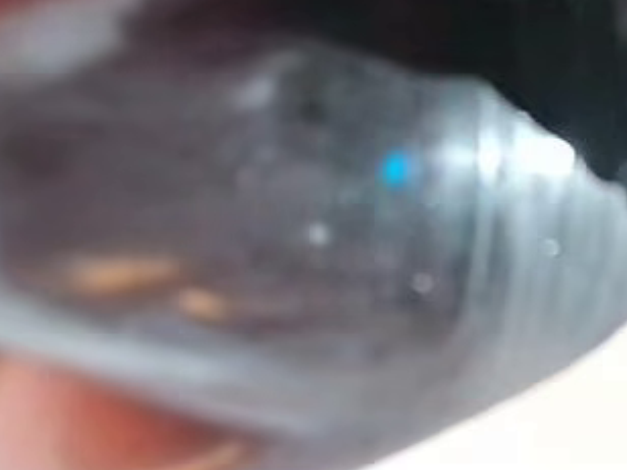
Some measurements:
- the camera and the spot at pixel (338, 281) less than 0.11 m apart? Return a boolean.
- true
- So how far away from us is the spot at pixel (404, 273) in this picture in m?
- roughly 0.08 m
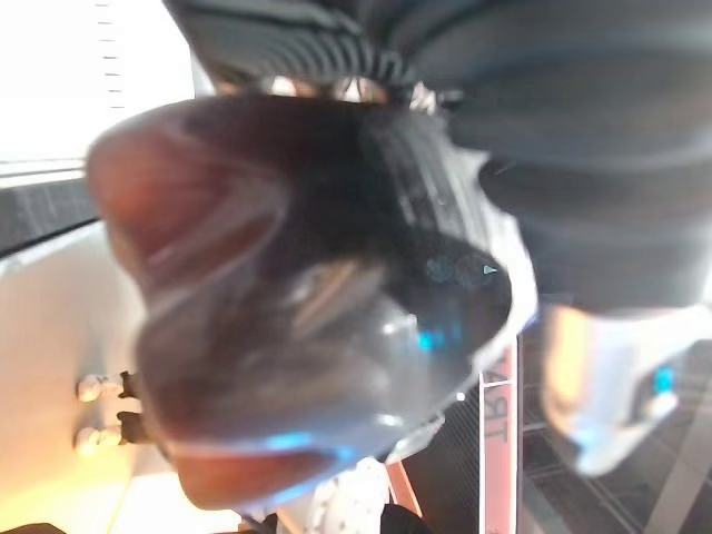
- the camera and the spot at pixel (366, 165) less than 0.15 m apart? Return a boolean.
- true
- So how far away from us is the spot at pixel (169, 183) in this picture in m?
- roughly 0.08 m
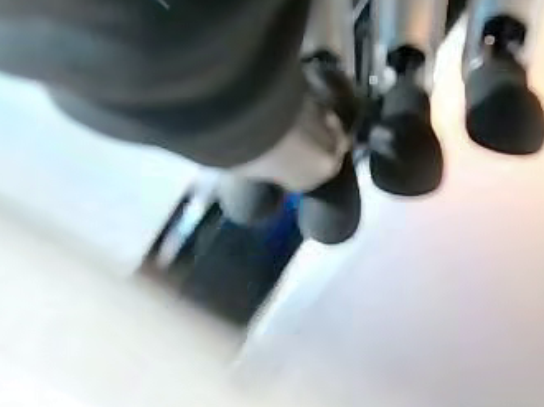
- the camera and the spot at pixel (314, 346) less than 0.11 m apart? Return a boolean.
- false
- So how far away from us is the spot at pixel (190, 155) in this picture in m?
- roughly 0.08 m
